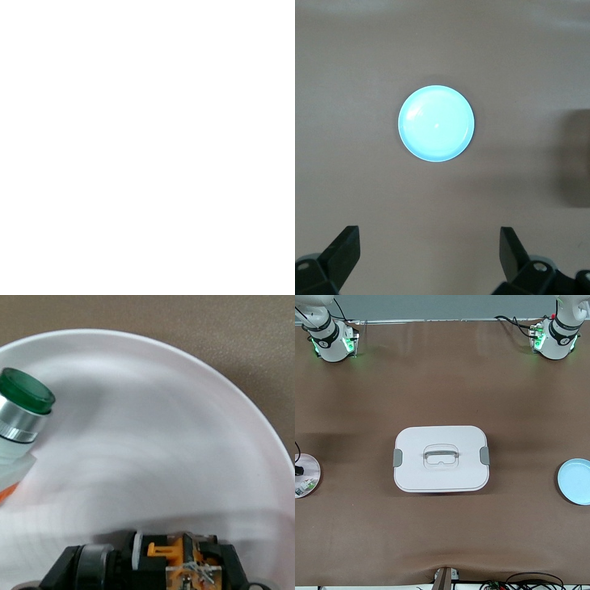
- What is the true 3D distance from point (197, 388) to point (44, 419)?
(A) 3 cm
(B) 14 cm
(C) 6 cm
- (C) 6 cm
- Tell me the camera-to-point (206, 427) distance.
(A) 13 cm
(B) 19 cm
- (A) 13 cm
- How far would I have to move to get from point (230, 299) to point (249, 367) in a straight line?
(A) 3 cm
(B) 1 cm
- (A) 3 cm
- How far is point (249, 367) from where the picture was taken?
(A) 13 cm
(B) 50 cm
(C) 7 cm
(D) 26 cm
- (A) 13 cm
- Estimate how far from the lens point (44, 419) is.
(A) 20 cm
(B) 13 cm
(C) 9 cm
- (B) 13 cm
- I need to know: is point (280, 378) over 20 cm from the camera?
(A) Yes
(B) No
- (B) No
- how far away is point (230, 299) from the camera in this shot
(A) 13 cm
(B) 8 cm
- (A) 13 cm
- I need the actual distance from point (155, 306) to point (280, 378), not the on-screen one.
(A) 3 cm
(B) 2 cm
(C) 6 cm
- (C) 6 cm
